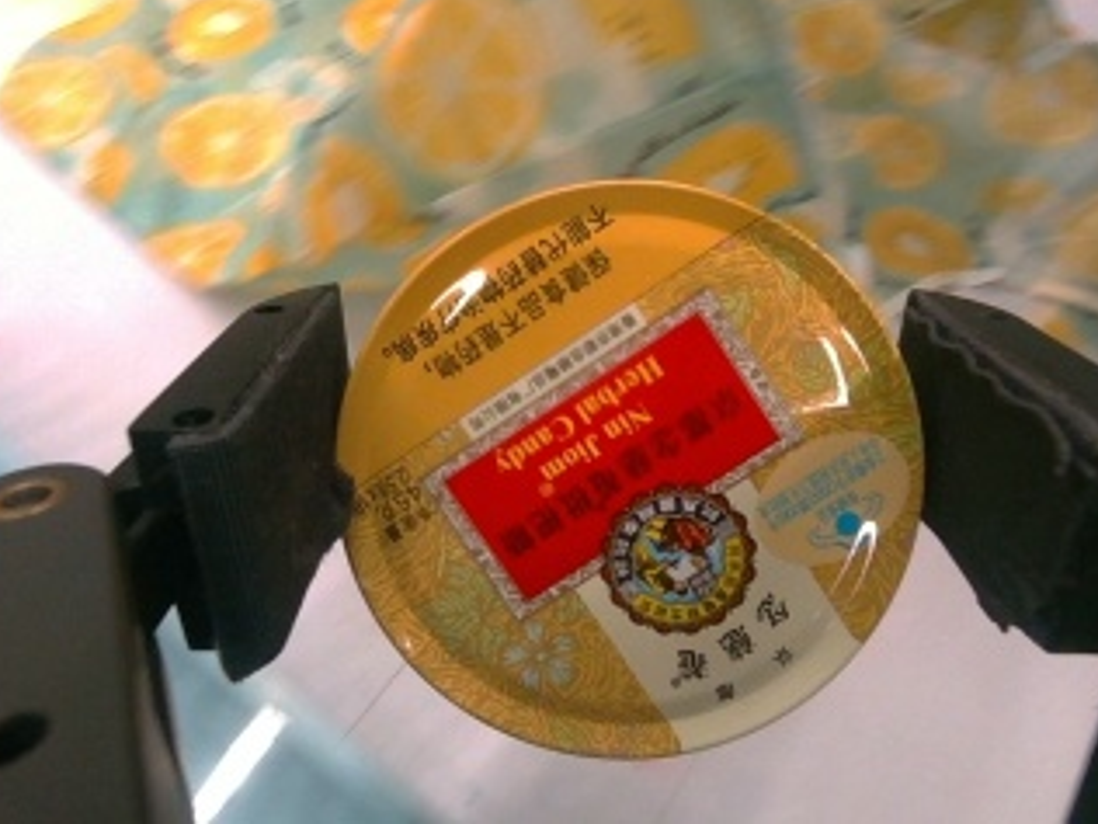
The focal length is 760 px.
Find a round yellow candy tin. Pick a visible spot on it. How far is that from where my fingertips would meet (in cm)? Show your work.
Where the fingertips would meet: pixel (606, 374), depth ~ 10.8 cm
Round yellow candy tin: pixel (630, 432), depth ~ 9.7 cm
Forward = object depth - fingertip depth = 9.7 - 10.8 = -1.1 cm
Right of the fingertips ~ 0.3 cm
Down from the fingertips ~ 0.8 cm
Straight-line distance = sqrt(forward**2 + right**2 + down**2) = sqrt((-1.1)**2 + 0.3**2 + 0.8**2) = 1.4 cm
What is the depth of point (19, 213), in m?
0.307
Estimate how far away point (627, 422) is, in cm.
9.7
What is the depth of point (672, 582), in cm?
9.7
